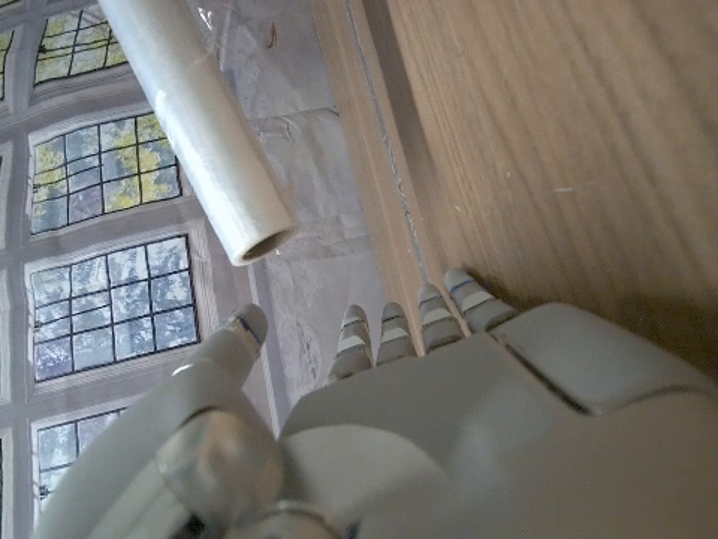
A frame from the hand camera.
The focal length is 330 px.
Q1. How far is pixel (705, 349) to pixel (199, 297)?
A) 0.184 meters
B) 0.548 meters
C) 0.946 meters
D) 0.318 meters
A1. B

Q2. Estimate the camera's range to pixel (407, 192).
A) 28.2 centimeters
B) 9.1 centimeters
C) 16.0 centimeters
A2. A

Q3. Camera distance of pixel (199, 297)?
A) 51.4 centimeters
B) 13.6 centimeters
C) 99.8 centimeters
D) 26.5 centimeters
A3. A

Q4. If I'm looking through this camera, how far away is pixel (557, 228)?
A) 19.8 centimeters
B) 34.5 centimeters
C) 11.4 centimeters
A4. C

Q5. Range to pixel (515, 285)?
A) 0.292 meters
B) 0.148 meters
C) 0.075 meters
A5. B

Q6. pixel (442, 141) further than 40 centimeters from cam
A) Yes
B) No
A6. B

